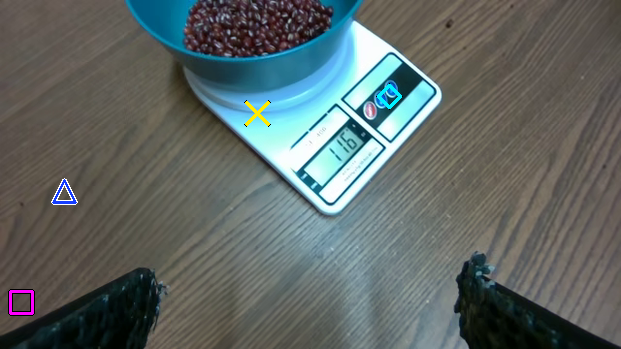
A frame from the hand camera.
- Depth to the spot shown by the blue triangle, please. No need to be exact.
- about 0.26 m
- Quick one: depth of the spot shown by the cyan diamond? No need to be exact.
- about 0.27 m
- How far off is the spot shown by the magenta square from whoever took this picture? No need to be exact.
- about 0.24 m
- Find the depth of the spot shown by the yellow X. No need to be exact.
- about 0.26 m
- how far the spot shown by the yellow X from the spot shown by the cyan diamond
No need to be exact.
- about 0.11 m
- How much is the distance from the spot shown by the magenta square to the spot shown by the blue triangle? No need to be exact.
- about 0.09 m
